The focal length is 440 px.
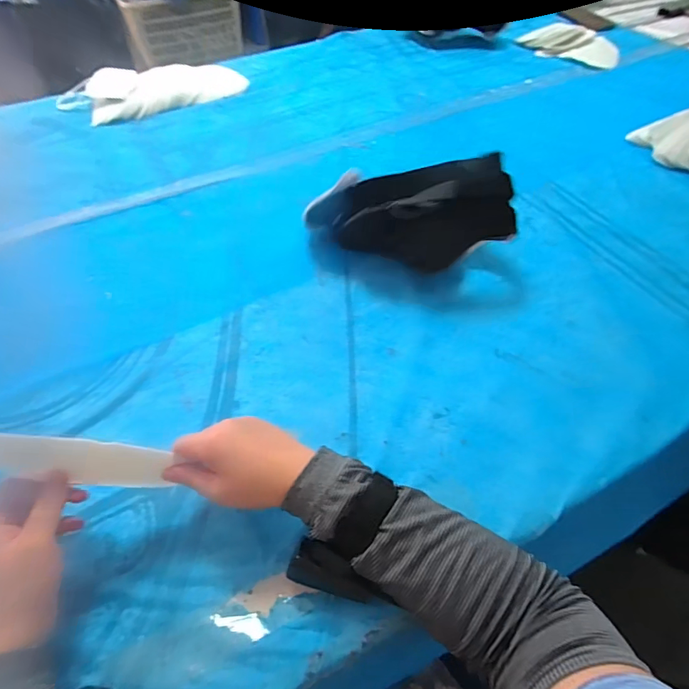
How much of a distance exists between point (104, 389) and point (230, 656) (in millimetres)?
324

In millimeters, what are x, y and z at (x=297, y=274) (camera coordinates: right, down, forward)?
(-67, -102, 633)

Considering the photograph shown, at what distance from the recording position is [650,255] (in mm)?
638

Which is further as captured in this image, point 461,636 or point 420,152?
point 420,152

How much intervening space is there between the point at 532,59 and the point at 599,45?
0.514 feet

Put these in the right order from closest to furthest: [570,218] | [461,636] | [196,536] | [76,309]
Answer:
[461,636] → [196,536] → [76,309] → [570,218]

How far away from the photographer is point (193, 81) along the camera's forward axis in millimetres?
984

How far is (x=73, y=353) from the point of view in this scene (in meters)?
0.547

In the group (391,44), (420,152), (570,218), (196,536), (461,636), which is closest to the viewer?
(461,636)

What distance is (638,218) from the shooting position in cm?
69.6

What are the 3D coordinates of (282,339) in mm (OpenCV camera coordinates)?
(-80, -6, 564)

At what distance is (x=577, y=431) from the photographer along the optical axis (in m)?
0.480

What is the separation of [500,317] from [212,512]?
1.374 feet

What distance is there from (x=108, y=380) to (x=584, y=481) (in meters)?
0.545

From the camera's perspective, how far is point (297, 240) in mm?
677

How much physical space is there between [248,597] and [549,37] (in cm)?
134.0

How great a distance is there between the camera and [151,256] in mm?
660

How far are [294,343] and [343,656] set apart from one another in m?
0.331

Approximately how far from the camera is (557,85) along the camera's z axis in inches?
38.56

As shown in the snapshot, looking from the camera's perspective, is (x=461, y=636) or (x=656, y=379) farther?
(x=656, y=379)

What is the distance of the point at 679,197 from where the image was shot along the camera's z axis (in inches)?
28.48

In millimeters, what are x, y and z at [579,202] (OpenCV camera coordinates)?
(388, -234, 724)
